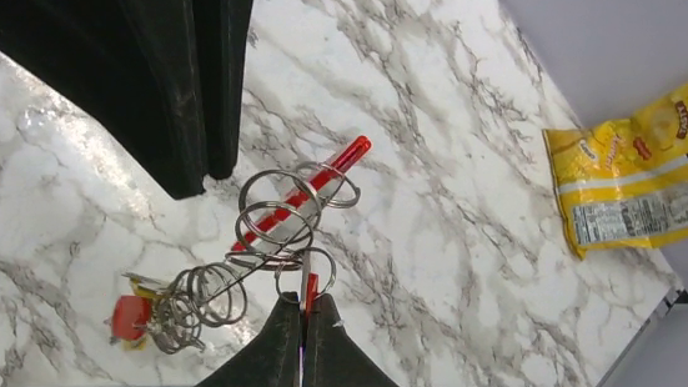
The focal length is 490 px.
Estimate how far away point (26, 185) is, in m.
0.411
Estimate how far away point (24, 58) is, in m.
0.106
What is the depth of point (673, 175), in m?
0.549
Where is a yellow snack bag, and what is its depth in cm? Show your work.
Location: (638, 180)
Endpoints: (634, 115), (675, 239)
Apparent size = √((675 − 634)² + (239 − 115)²) = 131 px
Real size ≈ 15.7 cm
Distance from the camera = focal length × real size / apparent size = 490 × 15.7 / 131 = 58.7 cm
